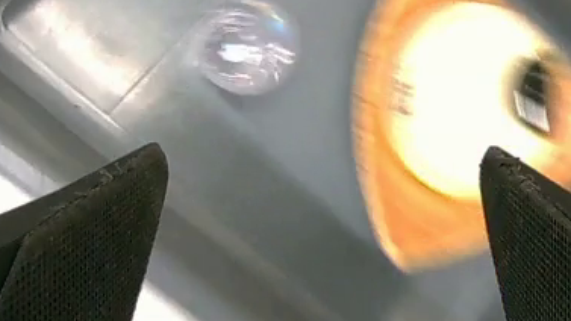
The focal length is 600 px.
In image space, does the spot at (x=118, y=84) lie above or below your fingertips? Above
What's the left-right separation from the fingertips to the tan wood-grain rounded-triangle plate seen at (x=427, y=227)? Right 66 mm
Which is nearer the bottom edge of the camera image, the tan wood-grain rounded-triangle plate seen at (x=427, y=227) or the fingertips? The tan wood-grain rounded-triangle plate seen at (x=427, y=227)
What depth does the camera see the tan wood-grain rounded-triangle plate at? ~439 mm
